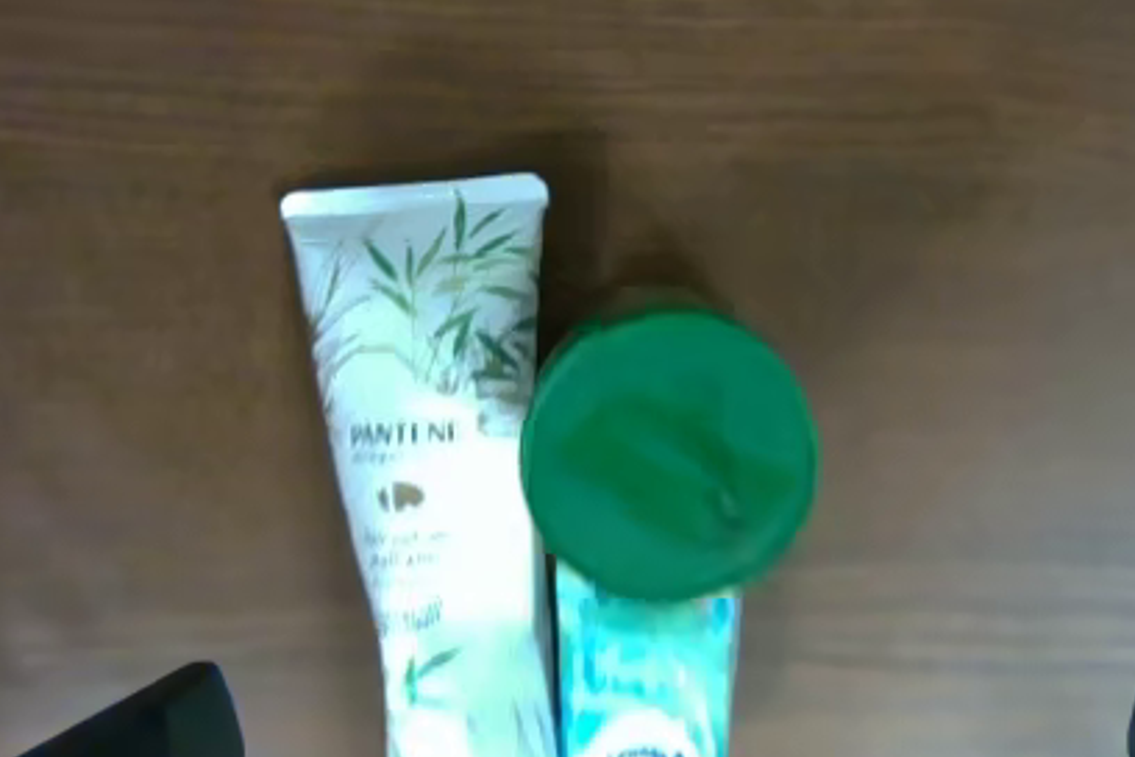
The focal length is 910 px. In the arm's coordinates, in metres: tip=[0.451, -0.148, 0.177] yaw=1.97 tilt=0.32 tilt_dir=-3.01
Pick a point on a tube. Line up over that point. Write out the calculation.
Tube: at (418, 482)
Going straight down, the gripper lands at: (647, 474)
Error right in the image ≈ -0.058 m
Error up in the image ≈ -0.012 m
Image right, in the arm's axes = (cos(yaw), sin(yaw)) = (cos(1.97), sin(1.97)) = (-0.389, 0.921)
Image up, in the arm's axes = (-sin(yaw), cos(yaw)) = (-0.921, -0.389)
Move = error right × image right + error up × image up = -0.058 × (-0.389, 0.921) + (-0.012) × (-0.921, -0.389) = (0.034, -0.049) m
New position = tip + move = (0.451, -0.148) + (0.034, -0.049) = (0.485, -0.197) m
Length of the move = √(0.034² + (-0.049)²) = 0.060 m
Lined up already (within 0.02 m)? 0.060 ≥ 0.02, so no
